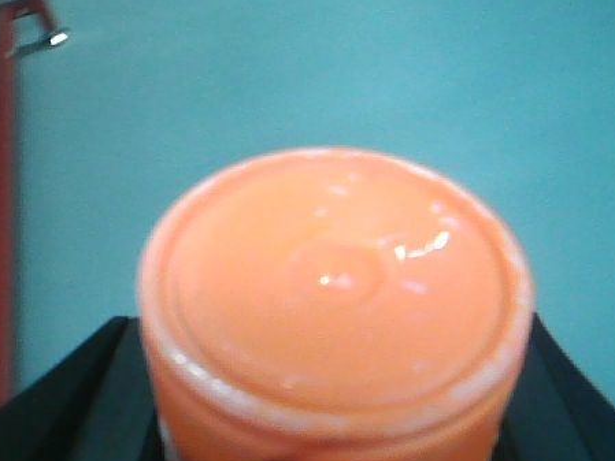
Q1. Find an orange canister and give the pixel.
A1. (336, 278)

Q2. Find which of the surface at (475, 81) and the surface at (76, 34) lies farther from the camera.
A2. The surface at (76, 34)

